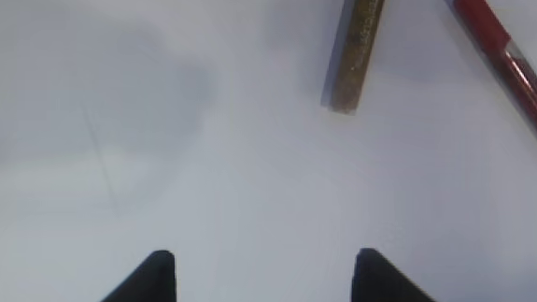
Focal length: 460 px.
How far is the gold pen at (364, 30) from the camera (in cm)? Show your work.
Real size ≈ 1.3 cm
Opposite edges: (348, 27), (375, 33)
Apparent size = √((375 - 348)² + (33 - 27)²) = 28 px
Depth = focal length · real size / apparent size = 460 · 1.3 / 28 = 21.4 cm
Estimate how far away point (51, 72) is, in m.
0.219
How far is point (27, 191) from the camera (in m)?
0.227
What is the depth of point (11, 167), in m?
0.224
